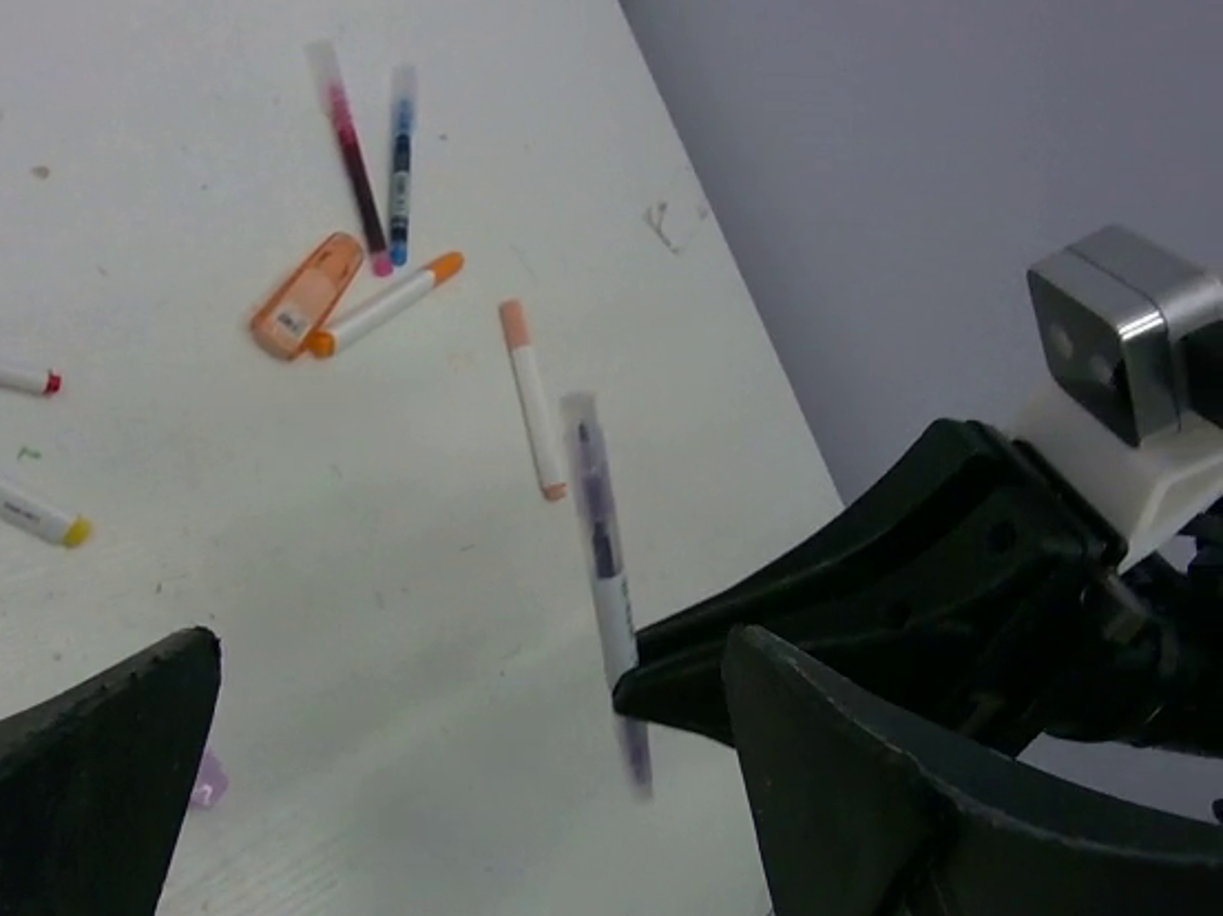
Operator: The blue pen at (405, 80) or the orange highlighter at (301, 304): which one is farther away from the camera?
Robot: blue pen
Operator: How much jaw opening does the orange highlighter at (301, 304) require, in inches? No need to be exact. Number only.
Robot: 1
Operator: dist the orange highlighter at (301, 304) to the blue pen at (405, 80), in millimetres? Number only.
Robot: 202
